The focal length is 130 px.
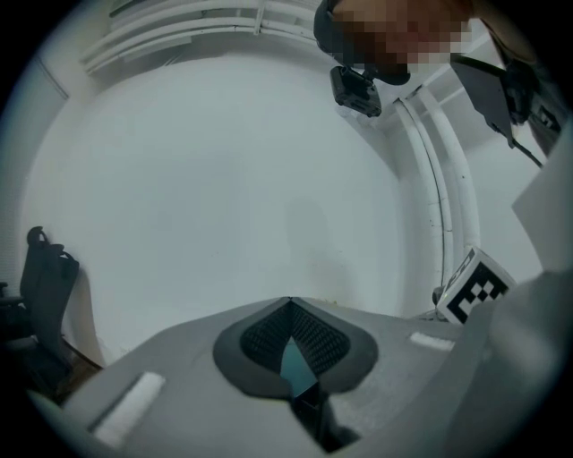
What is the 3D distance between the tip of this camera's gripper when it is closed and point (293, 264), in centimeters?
45.9

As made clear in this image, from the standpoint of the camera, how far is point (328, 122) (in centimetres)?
69.8

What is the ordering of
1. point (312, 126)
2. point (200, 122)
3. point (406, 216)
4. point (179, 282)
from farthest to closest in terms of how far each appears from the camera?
point (406, 216)
point (312, 126)
point (200, 122)
point (179, 282)

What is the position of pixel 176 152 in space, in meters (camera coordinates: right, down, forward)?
(-0.502, -0.350, 0.457)

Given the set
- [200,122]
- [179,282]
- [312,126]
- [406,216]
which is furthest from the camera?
[406,216]

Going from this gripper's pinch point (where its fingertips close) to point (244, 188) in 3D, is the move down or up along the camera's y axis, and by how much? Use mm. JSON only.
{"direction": "up", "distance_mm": 226}

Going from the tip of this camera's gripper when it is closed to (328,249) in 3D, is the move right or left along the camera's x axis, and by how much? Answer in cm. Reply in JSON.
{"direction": "right", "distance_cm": 17.8}

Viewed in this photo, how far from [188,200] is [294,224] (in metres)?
0.45

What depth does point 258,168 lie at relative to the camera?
554 mm

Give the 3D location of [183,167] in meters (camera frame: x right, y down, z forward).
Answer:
(-0.447, -0.268, 0.465)

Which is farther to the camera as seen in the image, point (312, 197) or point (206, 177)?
point (312, 197)

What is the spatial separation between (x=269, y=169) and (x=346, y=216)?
0.44 metres

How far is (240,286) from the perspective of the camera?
19.38 inches

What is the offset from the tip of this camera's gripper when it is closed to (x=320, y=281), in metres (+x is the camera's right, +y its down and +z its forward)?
(0.137, 0.182, 0.475)

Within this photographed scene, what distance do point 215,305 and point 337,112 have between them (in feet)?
4.33

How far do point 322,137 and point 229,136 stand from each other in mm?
499

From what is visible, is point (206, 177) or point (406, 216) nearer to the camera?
point (206, 177)

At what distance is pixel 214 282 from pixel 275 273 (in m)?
0.24

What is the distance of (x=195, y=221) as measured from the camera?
46.8cm

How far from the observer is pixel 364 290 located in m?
0.65

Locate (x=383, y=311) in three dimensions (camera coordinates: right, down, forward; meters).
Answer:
(0.606, 0.522, 0.675)

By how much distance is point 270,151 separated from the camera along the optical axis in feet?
1.89

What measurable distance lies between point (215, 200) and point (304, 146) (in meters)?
0.51

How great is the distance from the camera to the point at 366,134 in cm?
79.1

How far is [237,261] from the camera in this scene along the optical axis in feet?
1.64

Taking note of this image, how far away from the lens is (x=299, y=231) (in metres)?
0.58
